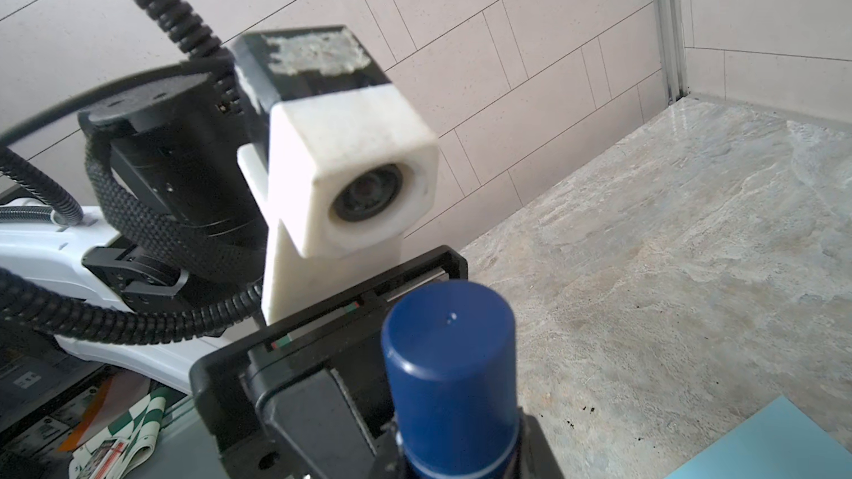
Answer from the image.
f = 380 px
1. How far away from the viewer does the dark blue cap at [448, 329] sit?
I'd estimate 6.6 centimeters.
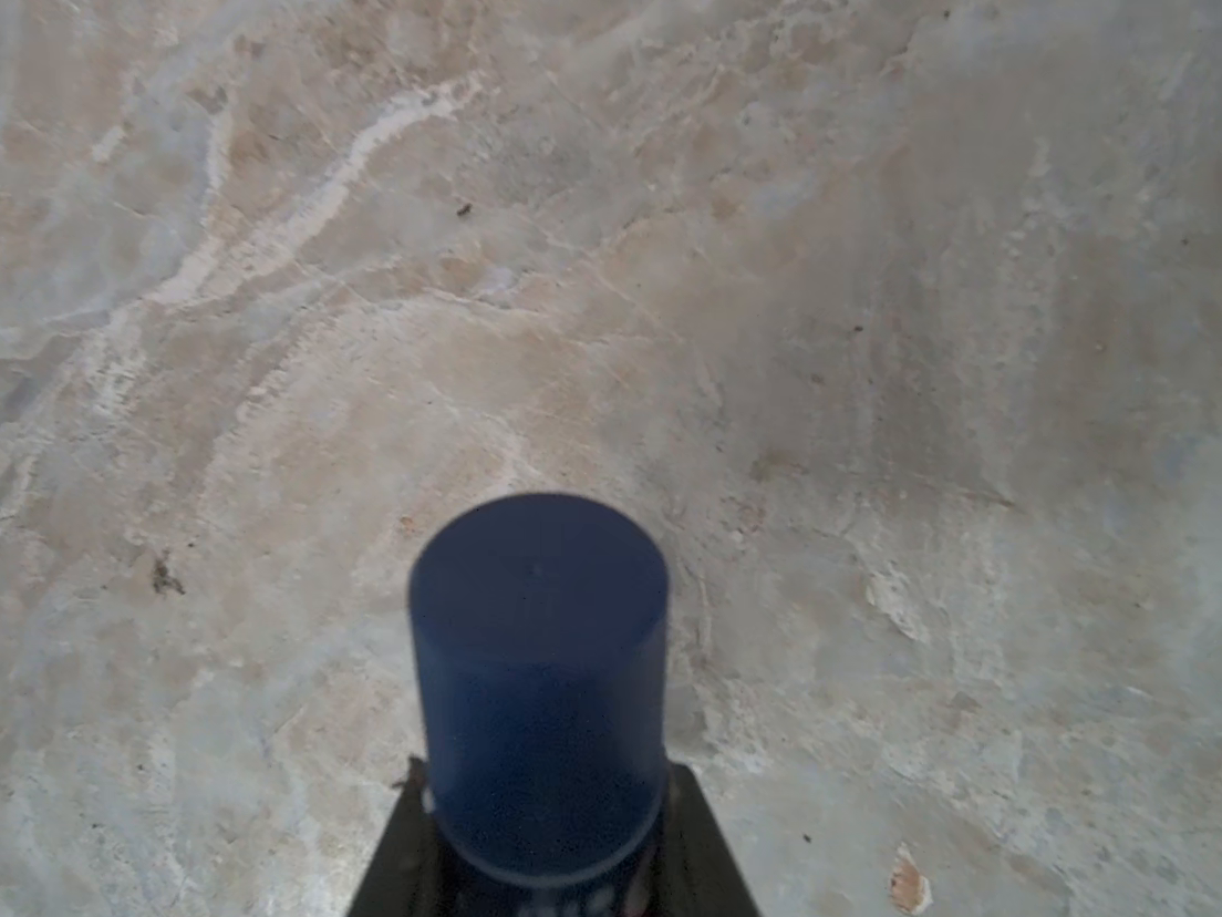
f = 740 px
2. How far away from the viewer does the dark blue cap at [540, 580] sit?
I'd estimate 6.8 centimeters.
